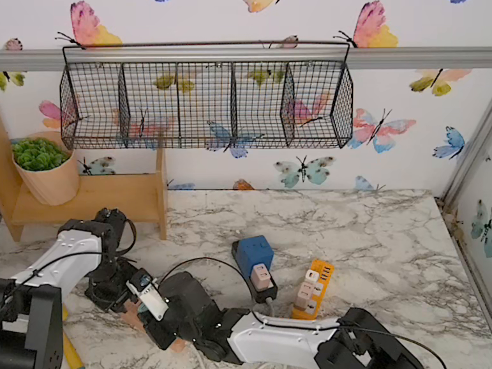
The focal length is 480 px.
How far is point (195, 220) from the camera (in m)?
1.193
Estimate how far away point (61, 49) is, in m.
0.922
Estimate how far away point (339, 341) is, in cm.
58.6
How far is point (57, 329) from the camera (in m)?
0.577
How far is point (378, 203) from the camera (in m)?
1.221
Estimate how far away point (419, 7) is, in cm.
89.9
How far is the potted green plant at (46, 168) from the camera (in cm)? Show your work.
Actual span ≈ 13.9 cm
Edge pixels: (13, 168), (78, 168)
Span in pixels = 78 - 13 = 65 px
Distance from the camera = focal length × actual span / span in pixels = 480 × 13.9 / 65 = 102.6 cm
